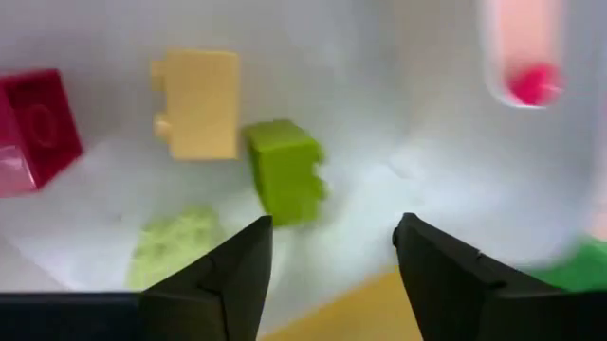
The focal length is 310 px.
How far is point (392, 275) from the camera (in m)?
0.188
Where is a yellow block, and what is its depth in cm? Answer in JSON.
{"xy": [197, 104], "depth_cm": 9.2}
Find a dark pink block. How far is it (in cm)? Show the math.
Pixel: (34, 128)
Opposite edges: (41, 70), (41, 188)
Apparent size = 188 - 70 = 118 px
Real size ≈ 3.8 cm
Depth = focal length * real size / apparent size = 310 * 3.8 / 118 = 10.0 cm
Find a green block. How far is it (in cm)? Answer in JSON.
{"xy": [284, 170], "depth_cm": 11.1}
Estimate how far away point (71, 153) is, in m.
0.109
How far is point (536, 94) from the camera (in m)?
0.152
